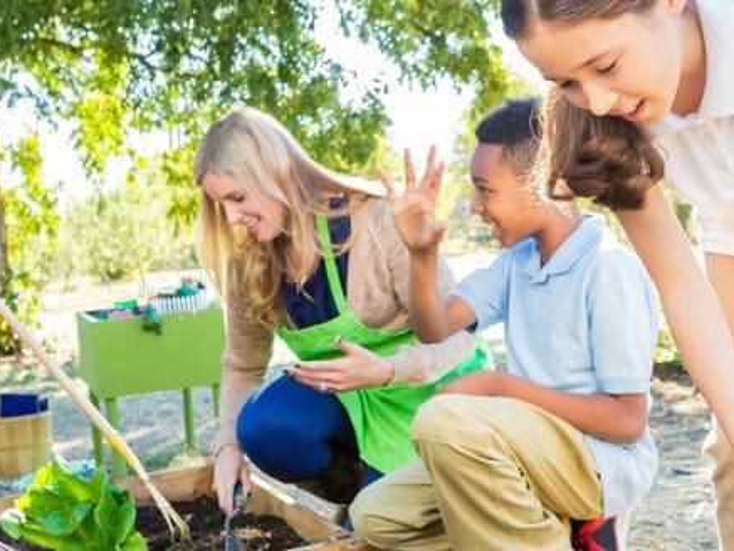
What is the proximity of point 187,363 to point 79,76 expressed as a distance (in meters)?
4.30

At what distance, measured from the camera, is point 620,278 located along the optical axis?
7.57 feet

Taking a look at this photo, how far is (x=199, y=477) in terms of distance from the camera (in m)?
3.11

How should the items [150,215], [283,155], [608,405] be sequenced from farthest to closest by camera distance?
[150,215] > [283,155] > [608,405]

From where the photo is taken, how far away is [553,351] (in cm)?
236

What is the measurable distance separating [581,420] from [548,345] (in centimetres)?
23

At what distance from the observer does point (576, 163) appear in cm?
197

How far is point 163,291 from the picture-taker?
4.33 m

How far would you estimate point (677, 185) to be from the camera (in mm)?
2162

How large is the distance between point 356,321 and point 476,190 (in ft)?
1.47

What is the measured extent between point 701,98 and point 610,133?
0.18 meters

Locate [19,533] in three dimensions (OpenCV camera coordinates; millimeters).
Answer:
(-730, 542, 2478)

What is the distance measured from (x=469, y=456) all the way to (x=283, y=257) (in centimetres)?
89

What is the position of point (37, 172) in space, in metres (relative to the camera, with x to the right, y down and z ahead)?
(-2.34, -0.74, 8.38)

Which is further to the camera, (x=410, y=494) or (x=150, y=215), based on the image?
(x=150, y=215)

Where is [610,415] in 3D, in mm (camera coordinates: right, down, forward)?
(467, 269, 2206)

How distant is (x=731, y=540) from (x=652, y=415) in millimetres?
2551

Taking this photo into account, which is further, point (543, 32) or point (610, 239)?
point (610, 239)

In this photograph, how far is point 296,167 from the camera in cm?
273

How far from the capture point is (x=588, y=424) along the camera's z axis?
220 centimetres

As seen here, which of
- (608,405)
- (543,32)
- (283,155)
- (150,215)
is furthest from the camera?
(150,215)

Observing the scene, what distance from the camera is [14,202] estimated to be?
836cm

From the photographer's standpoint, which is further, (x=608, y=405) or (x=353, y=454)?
(x=353, y=454)
